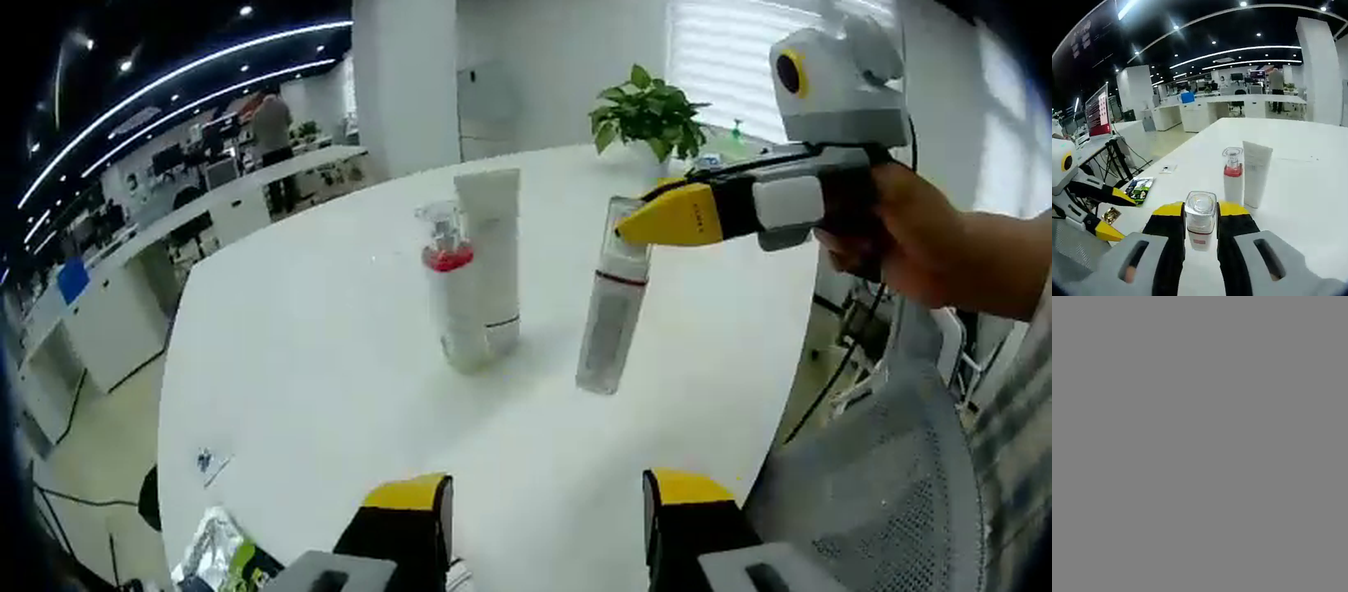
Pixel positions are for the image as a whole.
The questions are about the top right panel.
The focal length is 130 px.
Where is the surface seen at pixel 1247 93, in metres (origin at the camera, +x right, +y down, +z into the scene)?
(1.509, -1.744, 3.716)

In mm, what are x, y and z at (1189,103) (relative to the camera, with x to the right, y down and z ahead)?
(-236, -1033, 2881)

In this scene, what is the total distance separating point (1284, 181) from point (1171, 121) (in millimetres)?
3838

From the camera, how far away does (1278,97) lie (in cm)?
216.3

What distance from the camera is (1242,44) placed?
3521 millimetres

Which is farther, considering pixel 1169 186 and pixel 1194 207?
pixel 1169 186

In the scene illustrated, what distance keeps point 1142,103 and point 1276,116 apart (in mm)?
4408

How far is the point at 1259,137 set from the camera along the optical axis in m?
0.660

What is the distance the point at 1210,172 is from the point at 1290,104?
4190 mm

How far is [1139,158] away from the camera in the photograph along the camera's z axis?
201.8 cm

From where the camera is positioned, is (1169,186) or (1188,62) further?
(1188,62)

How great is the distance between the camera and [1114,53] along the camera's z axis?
251.7 cm

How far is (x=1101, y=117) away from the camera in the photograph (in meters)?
0.469

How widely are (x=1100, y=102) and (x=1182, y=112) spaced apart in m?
2.719

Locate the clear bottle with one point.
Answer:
(1200, 219)

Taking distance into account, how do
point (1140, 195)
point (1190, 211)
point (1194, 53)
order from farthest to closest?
point (1194, 53) > point (1140, 195) > point (1190, 211)

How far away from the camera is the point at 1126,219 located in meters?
0.305

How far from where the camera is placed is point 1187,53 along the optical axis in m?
4.203
